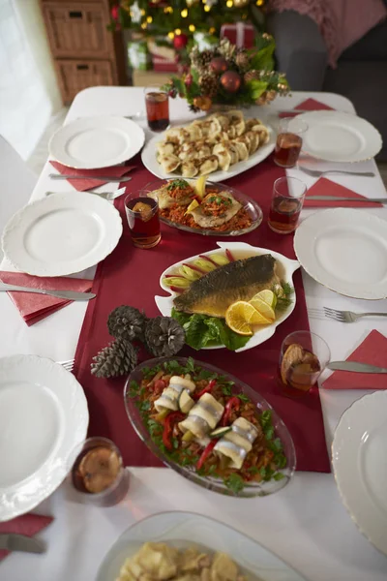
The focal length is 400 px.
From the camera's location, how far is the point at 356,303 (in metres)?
1.11

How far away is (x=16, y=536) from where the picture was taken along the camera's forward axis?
707mm

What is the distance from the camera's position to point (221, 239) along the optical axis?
127cm

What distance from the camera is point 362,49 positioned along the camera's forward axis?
2.99m

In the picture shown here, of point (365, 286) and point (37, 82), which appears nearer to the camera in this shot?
point (365, 286)

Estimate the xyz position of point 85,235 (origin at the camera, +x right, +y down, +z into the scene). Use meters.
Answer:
(-0.34, -0.17, 1.25)

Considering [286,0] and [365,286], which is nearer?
[365,286]

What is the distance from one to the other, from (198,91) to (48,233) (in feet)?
2.97

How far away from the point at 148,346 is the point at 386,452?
548 mm

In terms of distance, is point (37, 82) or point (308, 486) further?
point (37, 82)

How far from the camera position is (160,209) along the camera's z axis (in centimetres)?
132

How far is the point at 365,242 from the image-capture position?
123 centimetres

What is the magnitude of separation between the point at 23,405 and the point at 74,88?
3314mm

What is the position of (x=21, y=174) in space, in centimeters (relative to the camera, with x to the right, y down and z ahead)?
(-72, -48, 167)

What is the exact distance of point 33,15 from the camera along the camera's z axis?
3.05 meters

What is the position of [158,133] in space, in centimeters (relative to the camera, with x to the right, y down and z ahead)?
(-15, -66, 168)

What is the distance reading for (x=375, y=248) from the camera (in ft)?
3.97

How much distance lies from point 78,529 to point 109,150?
50.8 inches

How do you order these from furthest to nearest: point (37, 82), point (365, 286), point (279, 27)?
point (37, 82), point (279, 27), point (365, 286)

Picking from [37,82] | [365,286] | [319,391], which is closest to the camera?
[319,391]

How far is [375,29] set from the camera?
295cm

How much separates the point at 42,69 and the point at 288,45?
1993 mm

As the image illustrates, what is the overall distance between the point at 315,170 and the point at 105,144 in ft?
2.70
